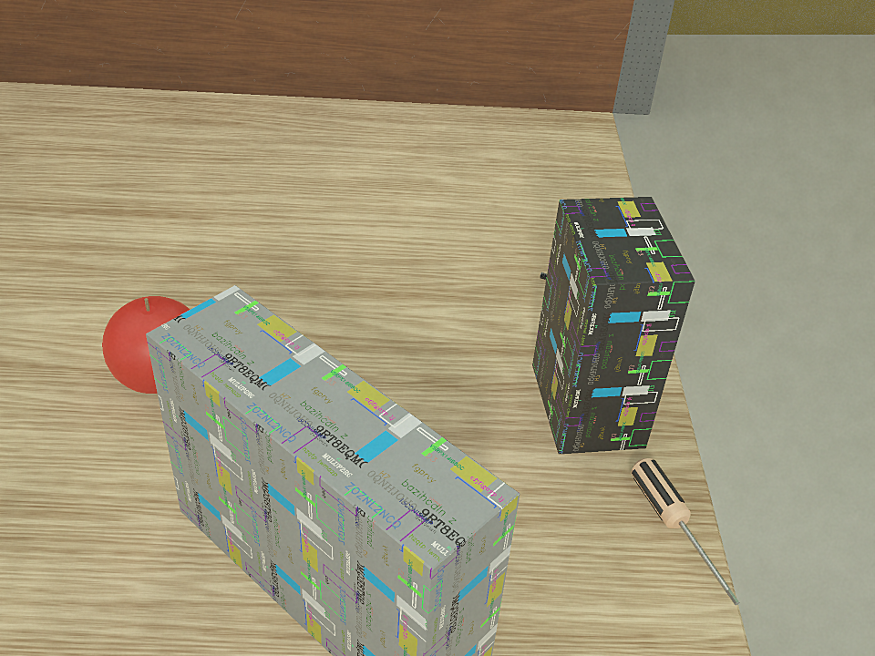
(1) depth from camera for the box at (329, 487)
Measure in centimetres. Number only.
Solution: 47.1
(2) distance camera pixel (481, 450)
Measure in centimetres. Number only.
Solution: 70.3
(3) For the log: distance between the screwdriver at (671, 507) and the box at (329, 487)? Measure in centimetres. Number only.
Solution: 27.8
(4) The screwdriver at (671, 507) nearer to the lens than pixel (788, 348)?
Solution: yep
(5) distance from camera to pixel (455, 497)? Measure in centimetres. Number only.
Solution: 46.9
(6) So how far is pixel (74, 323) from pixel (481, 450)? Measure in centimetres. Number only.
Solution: 34.3
